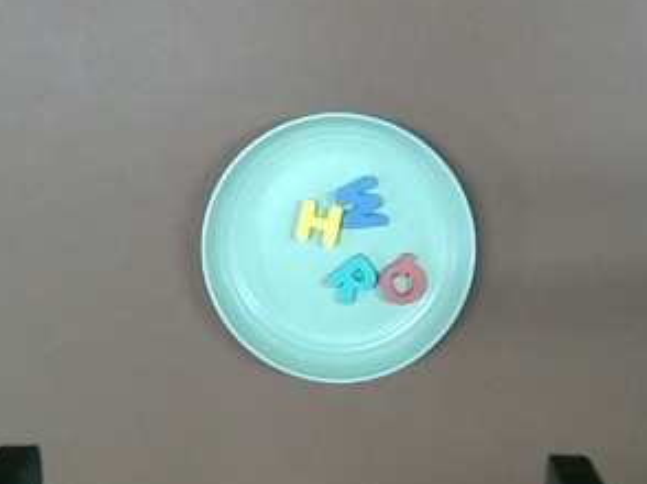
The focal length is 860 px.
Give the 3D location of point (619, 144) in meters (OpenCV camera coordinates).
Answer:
(0.221, -0.073, 0.626)

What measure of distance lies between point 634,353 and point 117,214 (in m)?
0.407

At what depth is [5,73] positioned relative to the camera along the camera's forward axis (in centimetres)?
62.9

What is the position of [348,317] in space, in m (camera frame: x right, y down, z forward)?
(0.019, 0.056, 0.646)

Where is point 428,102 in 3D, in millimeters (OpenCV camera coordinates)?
(78, -104, 624)

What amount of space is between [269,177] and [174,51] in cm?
11.6

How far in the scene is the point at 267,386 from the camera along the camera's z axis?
66.5cm

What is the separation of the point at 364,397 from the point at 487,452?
0.105 metres

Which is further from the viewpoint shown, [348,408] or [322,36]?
[348,408]

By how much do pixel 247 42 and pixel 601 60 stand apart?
0.262 m

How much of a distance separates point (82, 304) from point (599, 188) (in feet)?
1.313

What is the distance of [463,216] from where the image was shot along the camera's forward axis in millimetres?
615

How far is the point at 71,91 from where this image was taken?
63.0 cm

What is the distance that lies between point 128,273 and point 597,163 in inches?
14.24

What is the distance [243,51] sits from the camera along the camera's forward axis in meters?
0.621

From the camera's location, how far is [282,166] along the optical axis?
0.628 meters

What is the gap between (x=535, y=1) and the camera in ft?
1.998

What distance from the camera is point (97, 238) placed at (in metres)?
0.649

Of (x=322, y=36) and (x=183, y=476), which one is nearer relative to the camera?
(x=322, y=36)

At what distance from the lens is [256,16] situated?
0.617m
